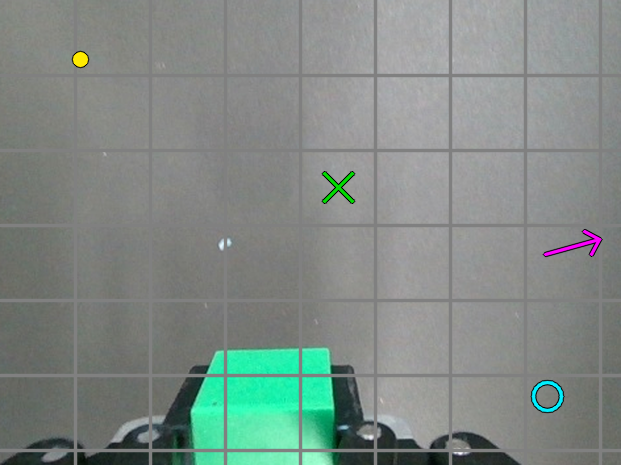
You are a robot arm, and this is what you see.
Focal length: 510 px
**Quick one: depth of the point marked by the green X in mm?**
246

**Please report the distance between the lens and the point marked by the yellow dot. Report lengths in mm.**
238

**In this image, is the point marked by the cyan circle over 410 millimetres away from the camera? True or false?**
False.

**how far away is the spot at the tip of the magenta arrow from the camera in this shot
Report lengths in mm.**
248

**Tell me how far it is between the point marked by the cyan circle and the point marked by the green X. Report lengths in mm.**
154

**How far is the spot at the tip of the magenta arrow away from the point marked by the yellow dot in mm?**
264

